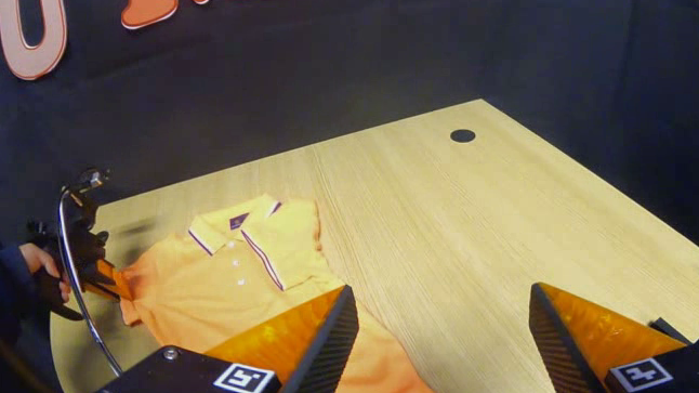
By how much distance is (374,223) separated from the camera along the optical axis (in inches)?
20.21

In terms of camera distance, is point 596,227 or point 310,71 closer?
point 596,227

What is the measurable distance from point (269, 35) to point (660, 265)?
0.72m

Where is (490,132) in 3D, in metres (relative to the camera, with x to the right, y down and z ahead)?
(0.282, -0.143, 0.649)

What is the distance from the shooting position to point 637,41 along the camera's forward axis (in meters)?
0.46

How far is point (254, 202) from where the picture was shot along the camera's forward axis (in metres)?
0.61

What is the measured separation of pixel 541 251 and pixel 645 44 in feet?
1.78

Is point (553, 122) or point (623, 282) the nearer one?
point (623, 282)

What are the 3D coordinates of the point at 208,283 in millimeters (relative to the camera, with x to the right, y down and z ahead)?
(-208, 144, 465)

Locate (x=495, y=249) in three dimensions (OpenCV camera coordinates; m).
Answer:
(0.182, 0.082, 0.419)

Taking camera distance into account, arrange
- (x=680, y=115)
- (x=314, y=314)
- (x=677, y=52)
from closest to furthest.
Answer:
(x=314, y=314) < (x=677, y=52) < (x=680, y=115)

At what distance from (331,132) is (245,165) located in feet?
0.68

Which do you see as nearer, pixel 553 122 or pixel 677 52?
pixel 677 52

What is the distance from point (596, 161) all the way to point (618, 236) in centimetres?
47.2

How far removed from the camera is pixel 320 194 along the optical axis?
23.70 inches

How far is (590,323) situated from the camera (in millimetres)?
95

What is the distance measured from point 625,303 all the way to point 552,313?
307 mm

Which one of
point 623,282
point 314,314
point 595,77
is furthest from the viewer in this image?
point 595,77

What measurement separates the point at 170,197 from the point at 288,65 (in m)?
0.40

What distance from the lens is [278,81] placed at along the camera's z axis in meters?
0.62

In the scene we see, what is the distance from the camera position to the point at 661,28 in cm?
38.9

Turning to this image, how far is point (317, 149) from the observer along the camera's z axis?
0.72 m

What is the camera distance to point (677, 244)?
312 mm
